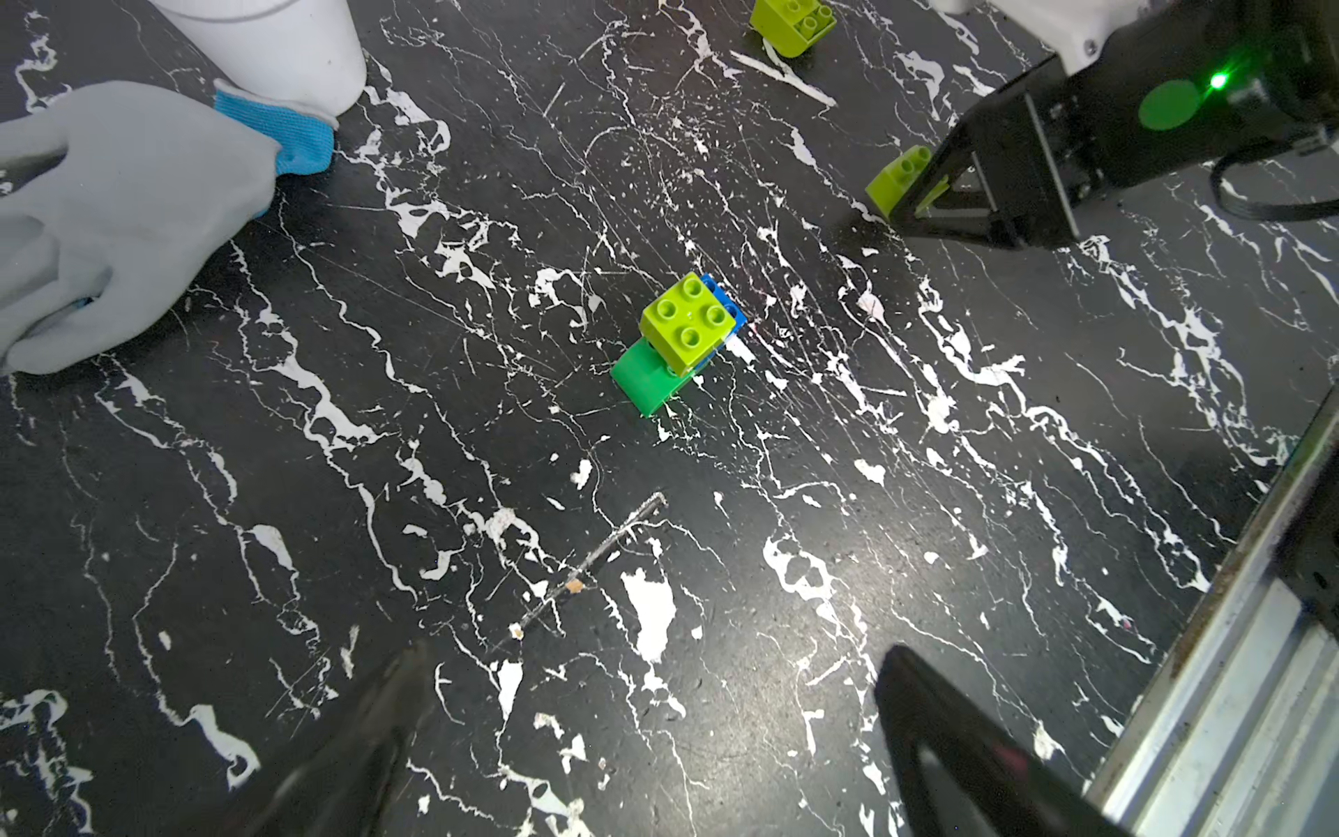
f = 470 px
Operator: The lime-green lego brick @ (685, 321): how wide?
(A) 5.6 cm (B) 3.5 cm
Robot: B
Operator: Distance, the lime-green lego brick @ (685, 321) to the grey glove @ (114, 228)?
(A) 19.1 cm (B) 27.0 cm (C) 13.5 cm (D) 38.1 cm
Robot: B
